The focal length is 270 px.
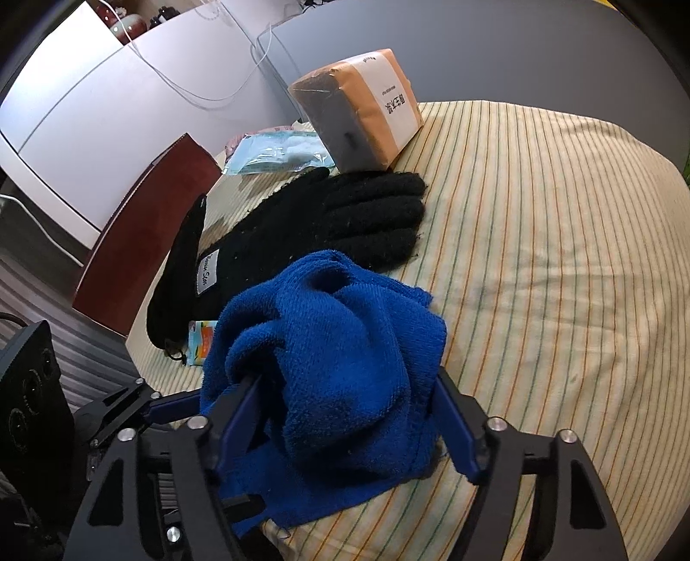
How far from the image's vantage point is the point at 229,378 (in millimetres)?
96

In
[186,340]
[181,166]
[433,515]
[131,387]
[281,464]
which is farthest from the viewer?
[181,166]

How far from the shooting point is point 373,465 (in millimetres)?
93

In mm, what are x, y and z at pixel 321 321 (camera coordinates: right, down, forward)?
(-8, 7, 89)

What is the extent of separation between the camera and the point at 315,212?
0.177m

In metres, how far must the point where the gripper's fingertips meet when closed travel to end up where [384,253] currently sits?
0.070

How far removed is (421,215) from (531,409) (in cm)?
13.0

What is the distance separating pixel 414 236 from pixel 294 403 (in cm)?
11.6

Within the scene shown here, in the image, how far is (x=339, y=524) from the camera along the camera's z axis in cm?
9.9

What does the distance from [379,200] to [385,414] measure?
0.426ft

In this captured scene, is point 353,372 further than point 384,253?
No

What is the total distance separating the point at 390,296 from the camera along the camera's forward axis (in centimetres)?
10.3

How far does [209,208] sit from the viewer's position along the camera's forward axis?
1.076ft

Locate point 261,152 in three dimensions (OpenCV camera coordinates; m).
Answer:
(-0.094, -0.163, 0.253)

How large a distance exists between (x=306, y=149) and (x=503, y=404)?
27.9 cm

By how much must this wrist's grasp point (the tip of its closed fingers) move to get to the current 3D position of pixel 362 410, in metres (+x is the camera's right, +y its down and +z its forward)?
(0.004, 0.002, -0.043)

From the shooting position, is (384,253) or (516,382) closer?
(516,382)

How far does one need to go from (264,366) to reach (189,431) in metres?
0.040

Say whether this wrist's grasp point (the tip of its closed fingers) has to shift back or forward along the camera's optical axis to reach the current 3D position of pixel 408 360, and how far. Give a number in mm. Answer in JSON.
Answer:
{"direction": "back", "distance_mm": 31}

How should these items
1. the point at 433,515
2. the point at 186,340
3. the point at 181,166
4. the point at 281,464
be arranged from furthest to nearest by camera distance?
the point at 181,166 > the point at 186,340 > the point at 281,464 > the point at 433,515

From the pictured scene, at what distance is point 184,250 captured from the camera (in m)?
0.205

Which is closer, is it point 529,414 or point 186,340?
point 529,414

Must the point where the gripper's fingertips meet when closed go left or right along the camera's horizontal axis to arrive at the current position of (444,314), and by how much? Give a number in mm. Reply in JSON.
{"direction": "right", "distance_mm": 50}

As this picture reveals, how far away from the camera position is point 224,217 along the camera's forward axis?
0.287m

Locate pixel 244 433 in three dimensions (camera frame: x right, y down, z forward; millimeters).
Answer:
(-35, 47, 79)

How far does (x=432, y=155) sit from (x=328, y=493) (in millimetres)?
247

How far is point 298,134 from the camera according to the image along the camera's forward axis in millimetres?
260
